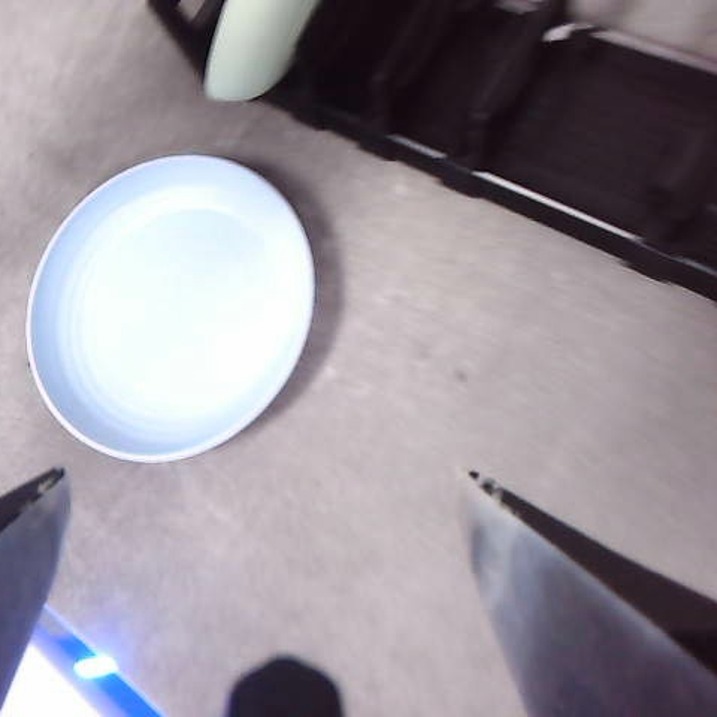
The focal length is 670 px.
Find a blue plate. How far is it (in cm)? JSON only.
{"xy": [171, 306], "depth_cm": 44.2}
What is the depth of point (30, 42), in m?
0.541
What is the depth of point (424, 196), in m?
0.408
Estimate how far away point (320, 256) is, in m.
0.423
